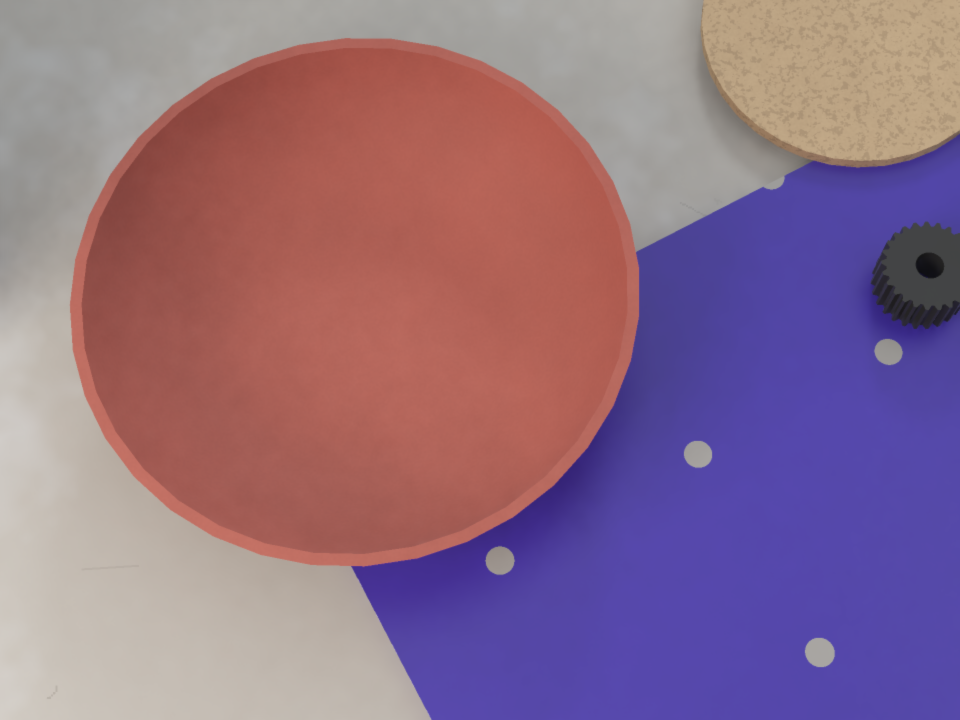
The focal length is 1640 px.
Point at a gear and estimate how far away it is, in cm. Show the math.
Position in the image: (907, 282)
Endpoints: (915, 223), (915, 328)
Size in pixels = 328 − 223 = 105 px
True size ≈ 2.8 cm
Depth = focal length × true size ÷ size in pixels = 1640 × 2.8 ÷ 105 = 43.7 cm
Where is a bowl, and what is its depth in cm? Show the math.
Position in the image: (354, 302)
Endpoints: (70, 301), (638, 301)
Size in pixels = 638 − 70 = 568 px
True size ≈ 14.4 cm
Depth = focal length × true size ÷ size in pixels = 1640 × 14.4 ÷ 568 = 41.6 cm
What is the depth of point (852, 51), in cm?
47.0
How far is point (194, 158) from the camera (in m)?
0.444
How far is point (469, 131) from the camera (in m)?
0.449
